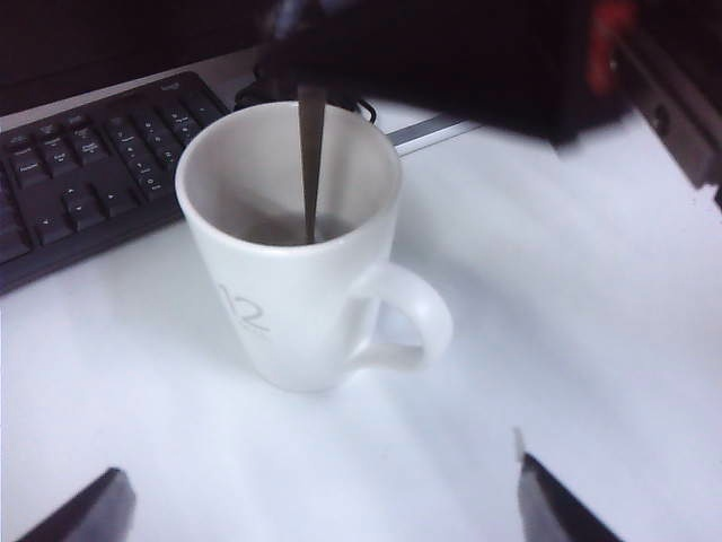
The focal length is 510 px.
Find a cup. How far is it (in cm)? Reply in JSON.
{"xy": [301, 302], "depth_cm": 18.7}
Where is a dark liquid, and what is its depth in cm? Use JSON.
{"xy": [284, 230], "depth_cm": 23.5}
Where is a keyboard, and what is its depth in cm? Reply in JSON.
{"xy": [86, 172], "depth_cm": 33.2}
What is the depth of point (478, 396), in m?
0.27
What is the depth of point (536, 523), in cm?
9.0
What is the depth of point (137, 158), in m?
0.34
